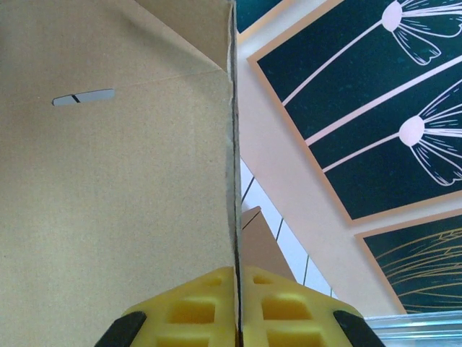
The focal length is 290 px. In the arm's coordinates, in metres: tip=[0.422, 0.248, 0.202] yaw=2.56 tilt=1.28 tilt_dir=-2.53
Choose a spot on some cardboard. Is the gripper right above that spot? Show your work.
Cardboard: pixel (89, 241)
Going straight down, the gripper lands at: (45, 332)
Gap right in the picture ≈ -0.002 m
Gap up in the picture ≈ 0.049 m
Picture right, in the arm's axes = (cos(yaw), sin(yaw)) = (cos(2.56), sin(2.56)) = (-0.836, 0.549)
Picture up, in the arm's axes = (-sin(yaw), cos(yaw)) = (-0.549, -0.836)
Move = gap right * picture right + gap up * picture up = -0.002 * (-0.836, 0.549) + 0.049 * (-0.549, -0.836) = (-0.025, -0.042) m
Target = tip + move = (0.422, 0.248) + (-0.025, -0.042) = (0.397, 0.206) m
Distance to move = sqrt((-0.025)^2 + (-0.042)^2) = 0.049 m
Lined up (within 0.02 m)? 0.049 >= 0.02, so no
